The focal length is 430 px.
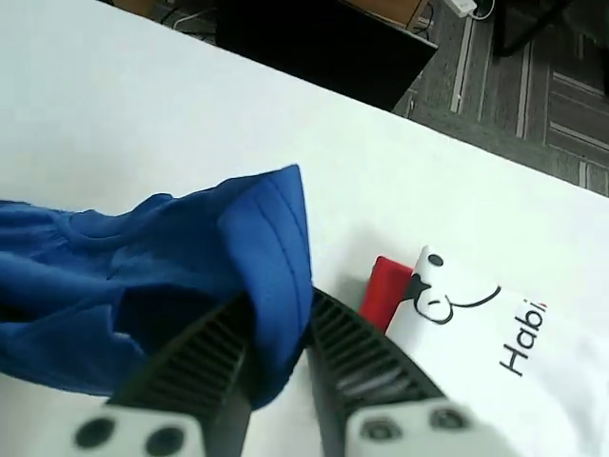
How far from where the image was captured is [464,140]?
4.815ft

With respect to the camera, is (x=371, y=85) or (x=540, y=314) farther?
(x=371, y=85)

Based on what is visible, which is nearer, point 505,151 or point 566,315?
point 566,315

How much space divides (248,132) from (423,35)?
1.441 metres

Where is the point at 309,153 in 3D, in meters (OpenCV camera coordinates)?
(-0.004, -0.072, 0.412)

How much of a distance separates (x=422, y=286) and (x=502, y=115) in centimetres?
145.1

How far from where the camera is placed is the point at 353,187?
0.408 m

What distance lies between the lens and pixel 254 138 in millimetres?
407

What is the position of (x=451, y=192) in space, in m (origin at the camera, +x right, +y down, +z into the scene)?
(0.137, -0.036, 0.427)

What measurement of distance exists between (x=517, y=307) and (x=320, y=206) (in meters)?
0.181

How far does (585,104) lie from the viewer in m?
1.645

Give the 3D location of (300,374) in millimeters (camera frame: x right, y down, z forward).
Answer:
(-11, 115, 340)

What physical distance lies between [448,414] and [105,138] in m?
0.381

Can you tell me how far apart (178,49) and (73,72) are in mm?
98

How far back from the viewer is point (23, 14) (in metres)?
0.406

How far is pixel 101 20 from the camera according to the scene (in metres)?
0.421

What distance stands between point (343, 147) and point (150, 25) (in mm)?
227

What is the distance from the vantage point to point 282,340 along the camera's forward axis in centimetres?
11.5

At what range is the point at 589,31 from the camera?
180.6cm

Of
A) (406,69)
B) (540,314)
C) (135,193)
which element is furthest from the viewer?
(406,69)

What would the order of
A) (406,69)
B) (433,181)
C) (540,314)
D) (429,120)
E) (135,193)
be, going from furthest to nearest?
(429,120) → (406,69) → (433,181) → (135,193) → (540,314)

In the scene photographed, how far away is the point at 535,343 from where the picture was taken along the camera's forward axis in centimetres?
30.4
